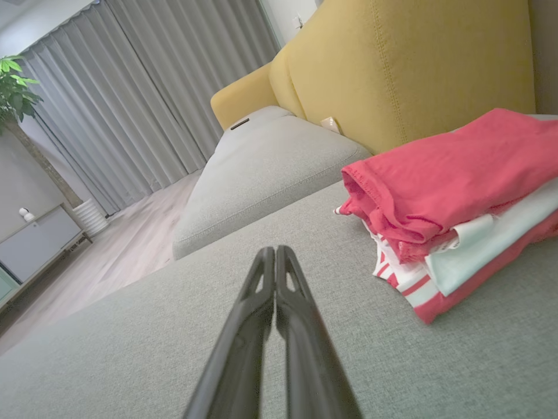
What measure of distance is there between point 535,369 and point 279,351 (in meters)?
0.153

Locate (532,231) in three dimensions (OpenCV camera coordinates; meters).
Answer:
(0.162, 0.014, 0.181)

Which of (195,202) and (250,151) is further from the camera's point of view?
(250,151)

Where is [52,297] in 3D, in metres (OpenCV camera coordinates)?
(-1.622, 0.627, 1.935)

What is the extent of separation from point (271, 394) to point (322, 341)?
0.509ft

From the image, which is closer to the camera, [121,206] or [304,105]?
[304,105]

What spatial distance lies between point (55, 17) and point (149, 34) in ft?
3.278

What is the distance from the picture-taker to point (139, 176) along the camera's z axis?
151.23 inches

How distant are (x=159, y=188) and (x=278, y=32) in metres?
2.394

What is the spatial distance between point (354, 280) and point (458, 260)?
0.278 feet

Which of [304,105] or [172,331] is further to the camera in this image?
[304,105]

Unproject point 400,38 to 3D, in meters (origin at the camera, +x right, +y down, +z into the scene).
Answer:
(0.214, -0.302, 0.528)

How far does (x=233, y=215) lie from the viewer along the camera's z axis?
0.683m

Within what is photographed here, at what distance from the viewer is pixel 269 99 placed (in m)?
2.790

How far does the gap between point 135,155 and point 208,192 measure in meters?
3.417

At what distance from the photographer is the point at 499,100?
577 mm

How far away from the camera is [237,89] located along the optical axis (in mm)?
2789

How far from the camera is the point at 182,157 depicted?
381.6cm

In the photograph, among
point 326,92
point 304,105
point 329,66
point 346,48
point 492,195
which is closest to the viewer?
point 492,195

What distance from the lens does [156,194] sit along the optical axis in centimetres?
372.7

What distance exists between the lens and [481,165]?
20.4 cm

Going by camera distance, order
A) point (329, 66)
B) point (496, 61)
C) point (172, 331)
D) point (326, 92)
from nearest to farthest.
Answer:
point (172, 331)
point (496, 61)
point (329, 66)
point (326, 92)

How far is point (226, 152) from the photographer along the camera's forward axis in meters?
1.269
